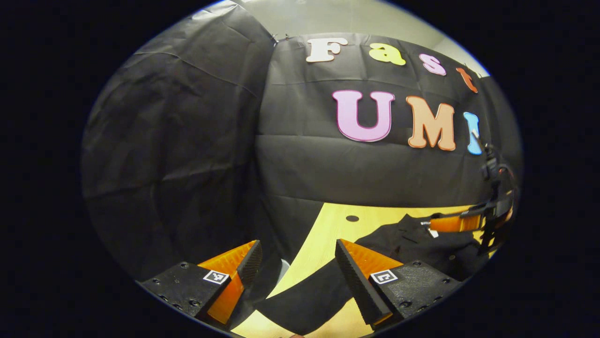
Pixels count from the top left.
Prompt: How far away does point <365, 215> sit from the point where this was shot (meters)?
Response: Roughly 0.525 meters

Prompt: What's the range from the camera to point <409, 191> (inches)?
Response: Roughly 23.5 inches

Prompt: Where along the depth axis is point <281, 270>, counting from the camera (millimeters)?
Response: Roughly 883 millimeters

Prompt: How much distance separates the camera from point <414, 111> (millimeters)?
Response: Roughly 510 millimeters

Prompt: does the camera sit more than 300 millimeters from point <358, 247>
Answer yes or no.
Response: No

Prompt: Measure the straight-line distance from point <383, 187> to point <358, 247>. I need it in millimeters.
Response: Roughly 634 millimeters

